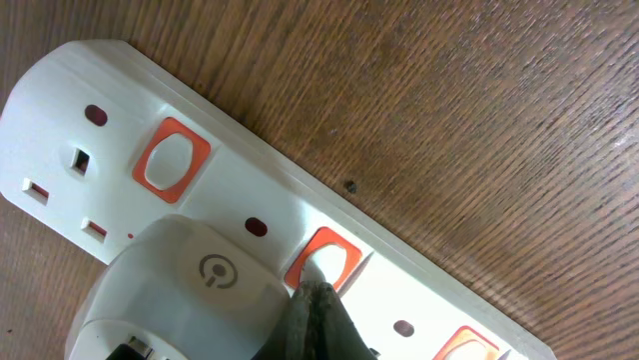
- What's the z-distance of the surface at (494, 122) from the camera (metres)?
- 0.094 m
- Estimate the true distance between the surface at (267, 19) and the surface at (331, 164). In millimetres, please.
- 49 mm
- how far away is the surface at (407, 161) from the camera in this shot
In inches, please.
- 4.1 in
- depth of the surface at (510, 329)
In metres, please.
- 0.111 m
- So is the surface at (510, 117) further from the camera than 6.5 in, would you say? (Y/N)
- N
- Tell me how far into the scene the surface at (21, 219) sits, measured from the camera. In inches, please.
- 6.2 in
